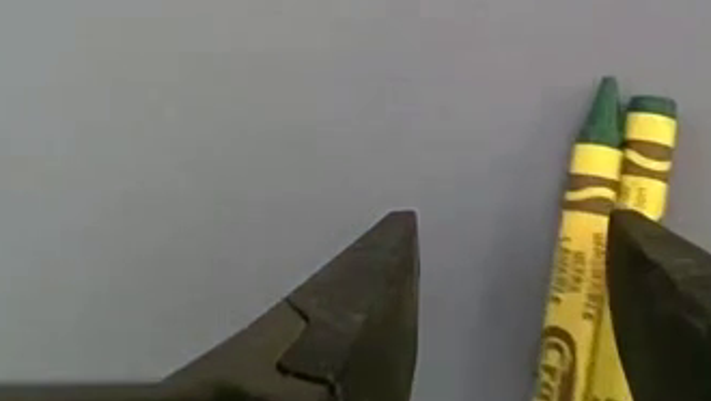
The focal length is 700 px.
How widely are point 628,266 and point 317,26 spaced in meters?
0.070

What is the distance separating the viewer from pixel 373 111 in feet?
0.416

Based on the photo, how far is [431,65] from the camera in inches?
4.98

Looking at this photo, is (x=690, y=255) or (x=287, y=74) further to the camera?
(x=287, y=74)

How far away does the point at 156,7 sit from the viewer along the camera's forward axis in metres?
0.131

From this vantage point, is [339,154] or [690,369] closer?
[690,369]

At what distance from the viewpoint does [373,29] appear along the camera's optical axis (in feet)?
0.418

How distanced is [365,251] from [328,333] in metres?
0.021

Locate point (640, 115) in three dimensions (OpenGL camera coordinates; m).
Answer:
(0.050, 0.015, -0.117)

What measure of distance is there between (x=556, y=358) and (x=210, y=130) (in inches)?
2.83

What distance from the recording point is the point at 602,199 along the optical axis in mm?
117

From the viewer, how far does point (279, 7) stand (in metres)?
0.129

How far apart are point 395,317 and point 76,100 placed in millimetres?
80

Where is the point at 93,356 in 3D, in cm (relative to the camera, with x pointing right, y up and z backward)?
(-4.3, -2.6, -12.9)

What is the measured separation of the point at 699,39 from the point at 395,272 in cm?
8.1

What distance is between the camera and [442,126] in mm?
126

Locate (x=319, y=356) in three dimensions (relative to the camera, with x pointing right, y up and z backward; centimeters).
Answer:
(-0.3, -1.4, -6.5)

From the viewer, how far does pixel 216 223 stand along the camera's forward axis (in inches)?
5.04

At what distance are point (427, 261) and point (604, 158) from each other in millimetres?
36

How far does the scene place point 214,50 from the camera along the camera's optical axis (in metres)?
0.129

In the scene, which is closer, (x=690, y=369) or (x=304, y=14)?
(x=690, y=369)
